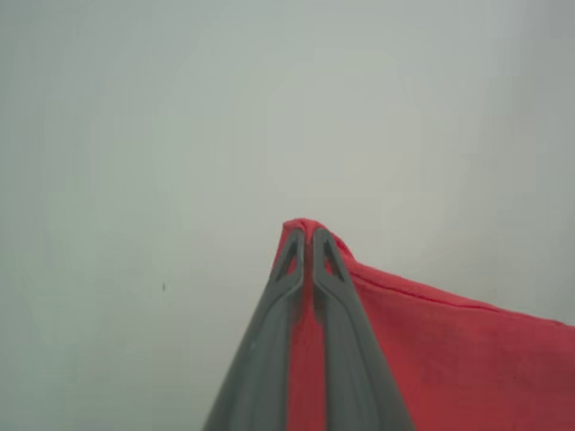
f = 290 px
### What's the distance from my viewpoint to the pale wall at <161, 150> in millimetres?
362 mm

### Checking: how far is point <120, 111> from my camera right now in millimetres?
344 mm

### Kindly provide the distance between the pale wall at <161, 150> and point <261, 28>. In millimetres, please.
197 mm

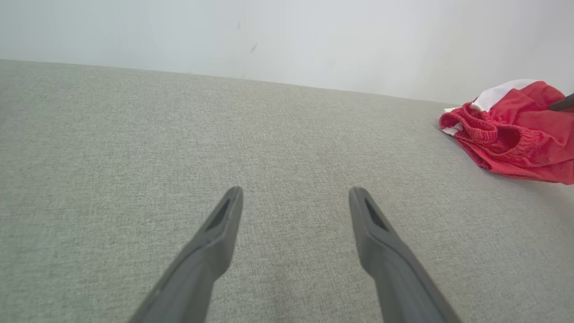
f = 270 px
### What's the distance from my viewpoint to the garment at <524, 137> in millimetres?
305 mm

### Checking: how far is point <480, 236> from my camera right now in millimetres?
228 mm

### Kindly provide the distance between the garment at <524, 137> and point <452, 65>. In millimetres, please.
507 mm

